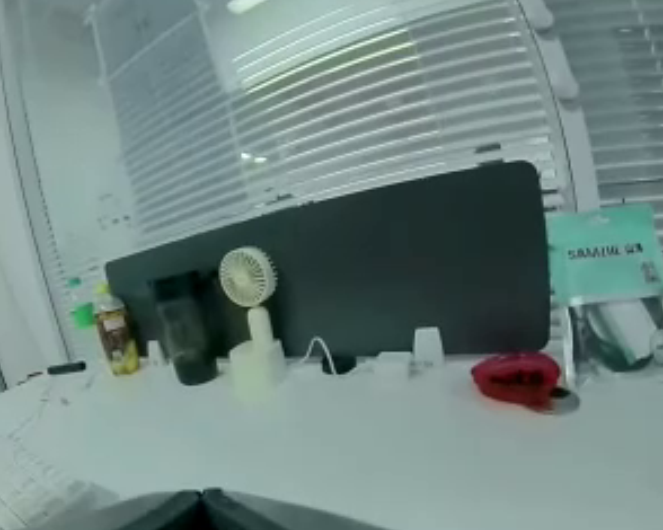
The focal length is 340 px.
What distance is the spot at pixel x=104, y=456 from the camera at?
303 millimeters
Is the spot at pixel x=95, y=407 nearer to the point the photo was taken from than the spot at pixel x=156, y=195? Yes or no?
yes
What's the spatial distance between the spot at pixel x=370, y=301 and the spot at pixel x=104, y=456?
416 millimeters
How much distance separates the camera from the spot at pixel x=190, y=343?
520 millimeters
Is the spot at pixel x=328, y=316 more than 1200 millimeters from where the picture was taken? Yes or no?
no
